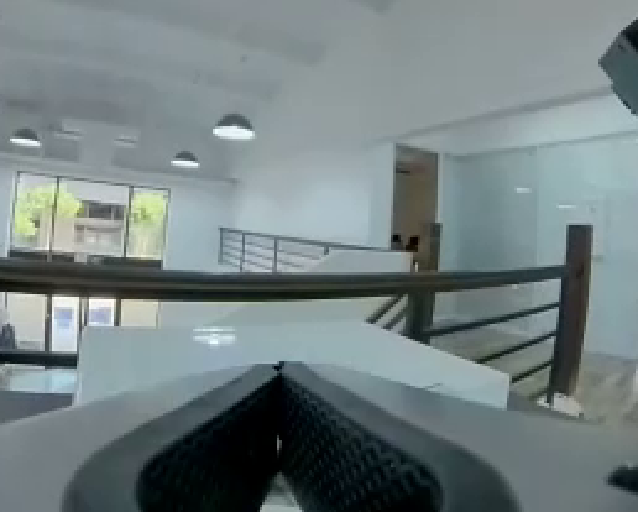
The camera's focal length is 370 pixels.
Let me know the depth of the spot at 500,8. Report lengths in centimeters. The range from the camera to the spot at 500,8 is 258.7 cm.
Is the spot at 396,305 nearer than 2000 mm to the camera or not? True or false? False.
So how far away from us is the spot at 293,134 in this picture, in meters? In camera coordinates, the spot at 293,134 has a depth of 5.215 m.
